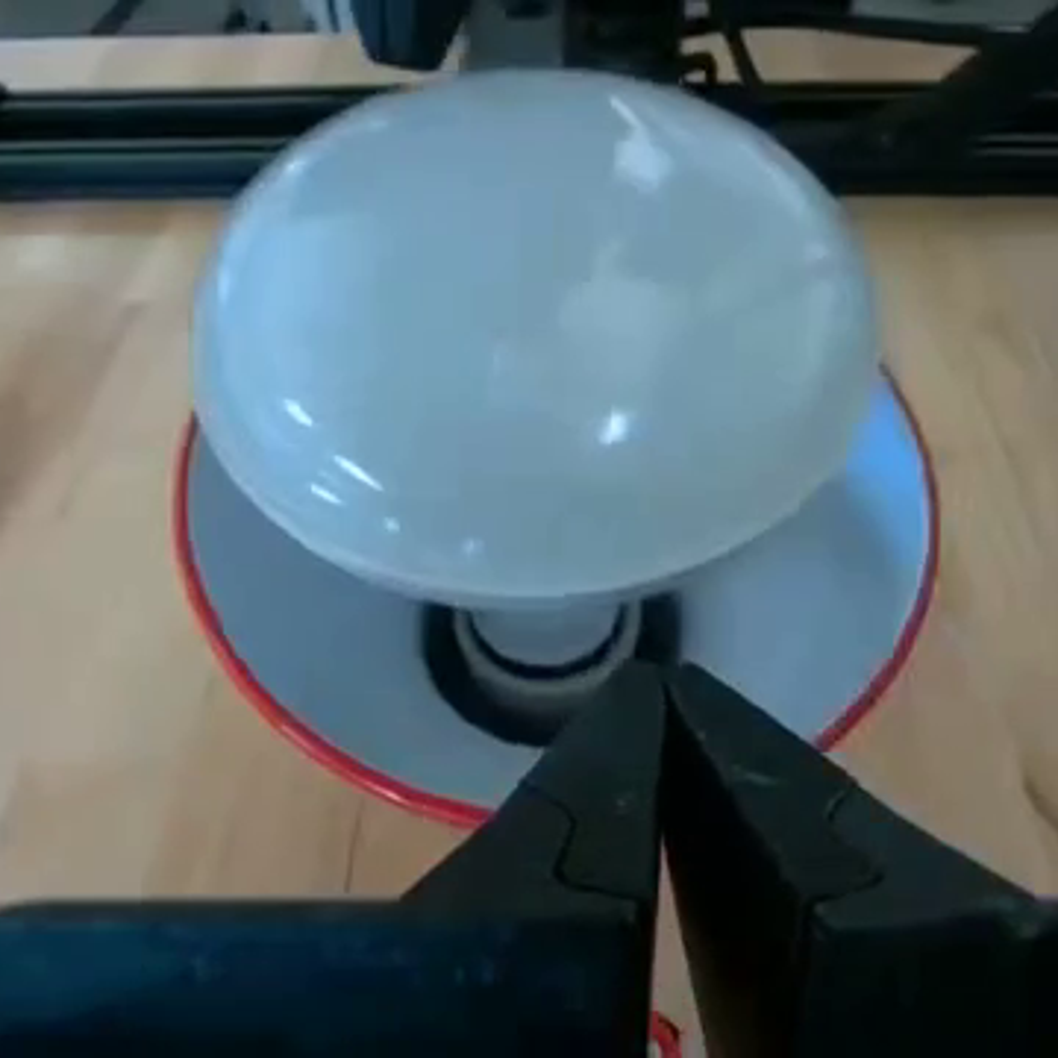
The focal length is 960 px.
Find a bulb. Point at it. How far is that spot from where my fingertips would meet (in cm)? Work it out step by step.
Where the fingertips would meet: at (660, 704), depth ≈ 11.0 cm
Bulb: at (536, 324), depth ≈ 11.0 cm
Ahead = object depth - fingertip depth = 11.0 - 11.0 = 0.0 cm
Right of the fingertips ≈ -1.4 cm
Down from the fingertips ≈ -4.4 cm
Distance = √(ahead² + right² + down²) = √(0.0² + (-1.4)² + (-4.4)²) = 4.6 cm
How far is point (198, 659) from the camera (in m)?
0.29
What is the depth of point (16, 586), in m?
0.31
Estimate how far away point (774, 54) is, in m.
0.54
